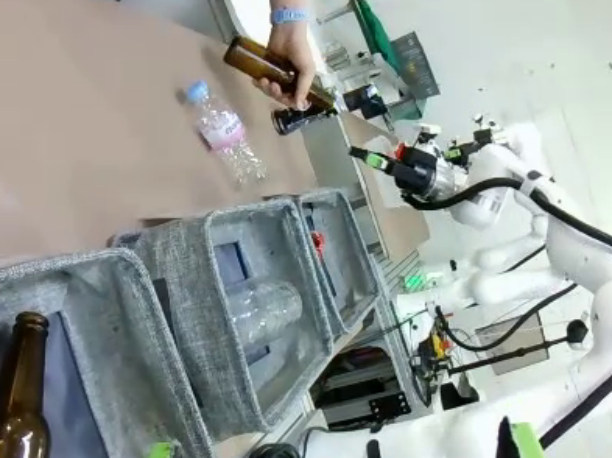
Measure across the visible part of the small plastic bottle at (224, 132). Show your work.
Physical span ≈ 5.5 cm
Edge pixels: (207, 144), (240, 123)
Apparent span = √((240 - 207)² + (144 - 123)²) = 39 px
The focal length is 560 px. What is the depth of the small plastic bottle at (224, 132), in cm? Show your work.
Distance = focal length · physical span / apparent span = 560 · 5.5 / 39 = 79.0 cm
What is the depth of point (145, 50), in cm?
71.0
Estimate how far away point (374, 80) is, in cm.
209.1
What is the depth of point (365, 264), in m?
1.059
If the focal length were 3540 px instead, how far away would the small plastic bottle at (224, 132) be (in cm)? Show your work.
Distance = focal length · physical span / apparent span = 3540 · 5.5 / 39 = 499.2 cm
